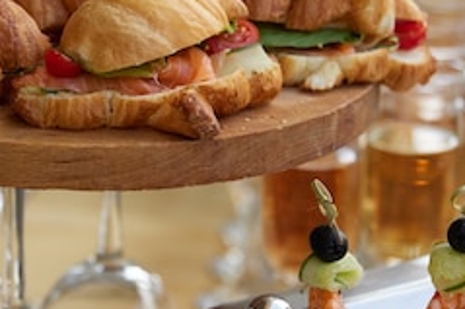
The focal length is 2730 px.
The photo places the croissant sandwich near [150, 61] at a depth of 136 centimeters.
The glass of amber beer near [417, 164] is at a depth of 169 centimeters.
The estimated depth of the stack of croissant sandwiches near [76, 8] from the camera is 141 centimeters.
